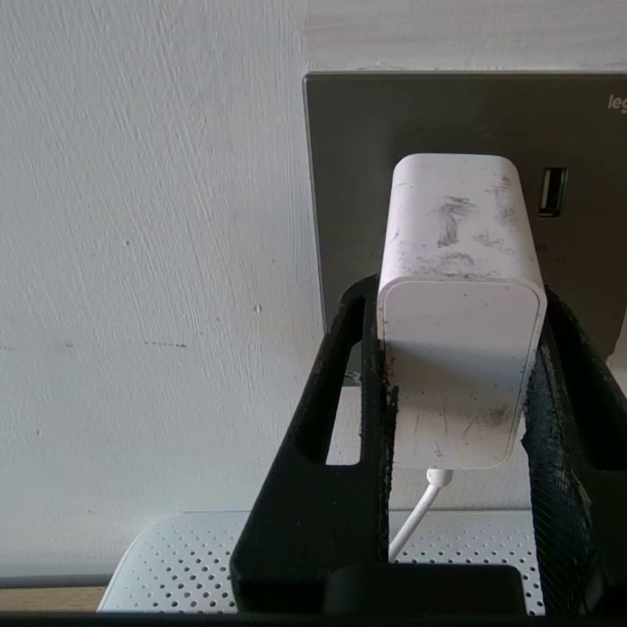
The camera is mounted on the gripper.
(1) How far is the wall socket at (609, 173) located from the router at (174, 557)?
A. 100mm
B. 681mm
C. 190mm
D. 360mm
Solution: C.
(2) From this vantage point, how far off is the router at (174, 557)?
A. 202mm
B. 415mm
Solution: A.
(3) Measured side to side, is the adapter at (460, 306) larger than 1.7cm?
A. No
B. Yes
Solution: B.
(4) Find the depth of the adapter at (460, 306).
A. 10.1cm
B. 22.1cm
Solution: A.
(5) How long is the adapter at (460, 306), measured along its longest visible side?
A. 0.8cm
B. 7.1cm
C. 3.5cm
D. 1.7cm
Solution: B.
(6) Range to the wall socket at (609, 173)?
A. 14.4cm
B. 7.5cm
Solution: A.
